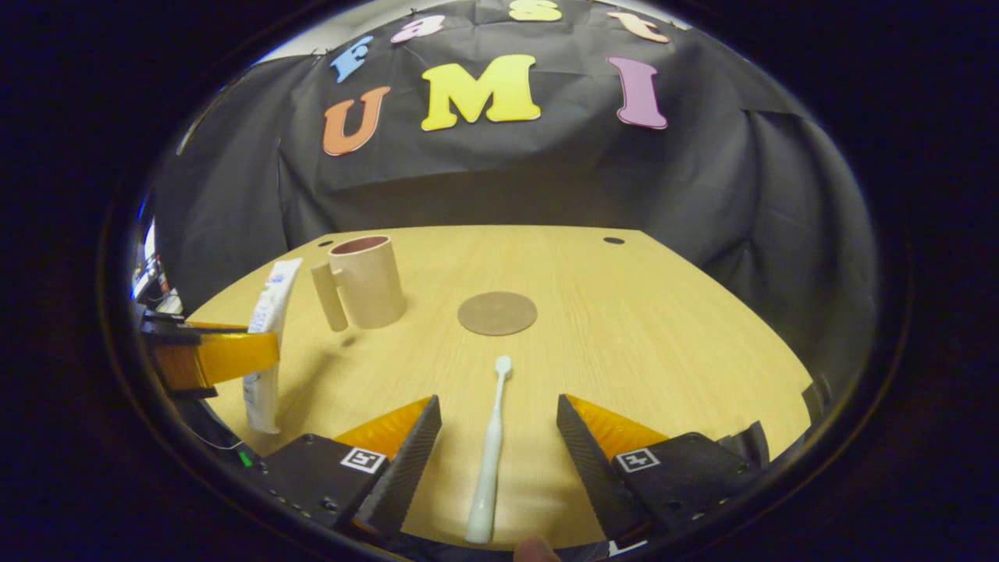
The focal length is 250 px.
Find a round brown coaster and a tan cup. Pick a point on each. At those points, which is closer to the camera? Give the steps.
Round brown coaster: at (497, 313), depth ~ 28.1 cm
Tan cup: at (359, 272), depth ~ 21.8 cm
Depths: 21.8 < 28.1
Answer: tan cup
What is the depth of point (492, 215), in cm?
67.7
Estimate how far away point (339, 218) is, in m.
0.759
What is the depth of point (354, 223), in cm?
76.1
